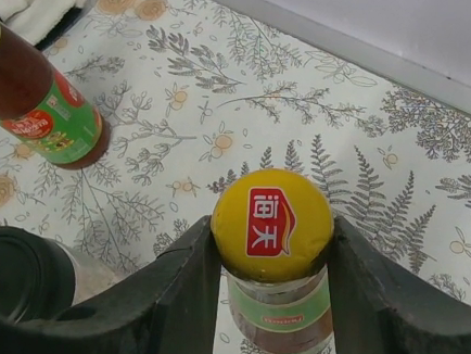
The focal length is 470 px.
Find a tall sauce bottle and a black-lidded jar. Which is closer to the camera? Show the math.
Tall sauce bottle: pixel (274, 215), depth ≈ 12.3 cm
Black-lidded jar: pixel (12, 270), depth ≈ 22.0 cm
Comparison: 12.3 < 22.0
Closer: tall sauce bottle
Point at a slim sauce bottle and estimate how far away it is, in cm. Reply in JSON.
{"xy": [5, 77], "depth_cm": 26.8}
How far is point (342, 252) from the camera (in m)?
0.112
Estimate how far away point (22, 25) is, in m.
0.420
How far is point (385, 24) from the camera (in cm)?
35.7
